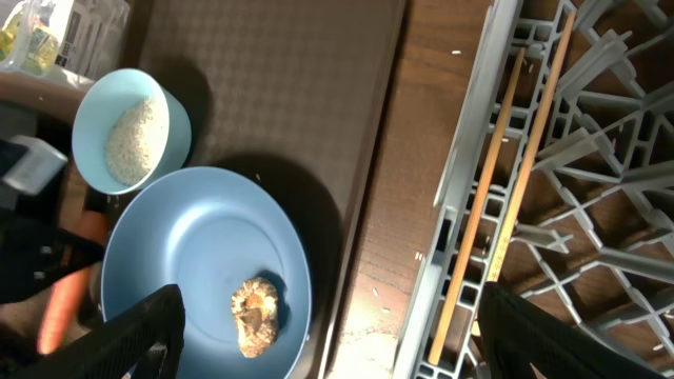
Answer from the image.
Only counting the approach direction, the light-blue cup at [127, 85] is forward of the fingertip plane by 28cm.
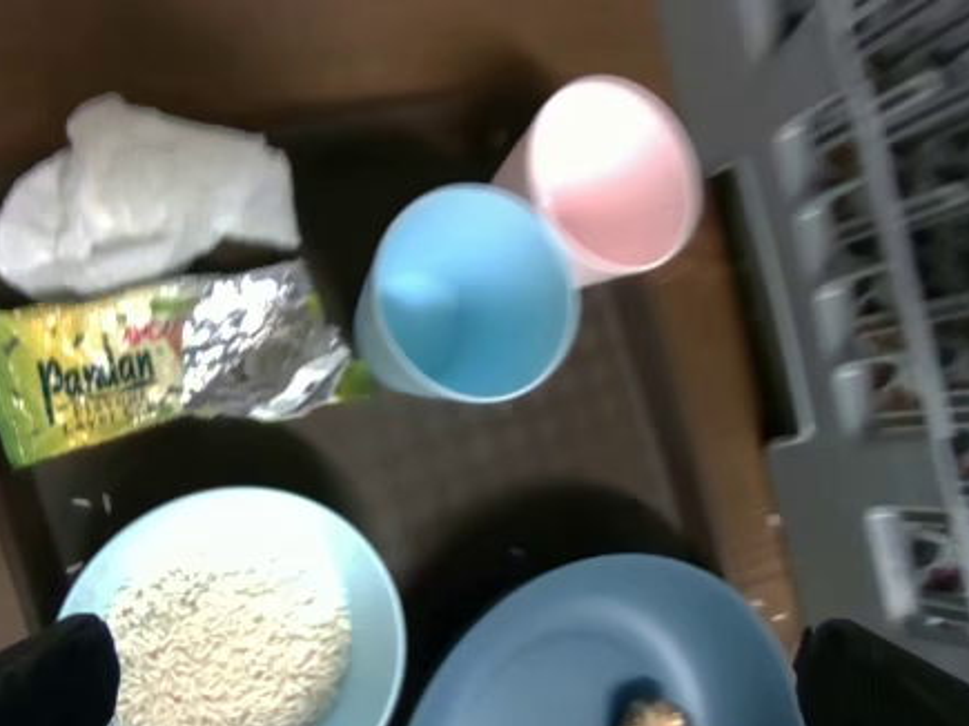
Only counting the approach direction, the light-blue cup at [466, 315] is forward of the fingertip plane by 24cm.
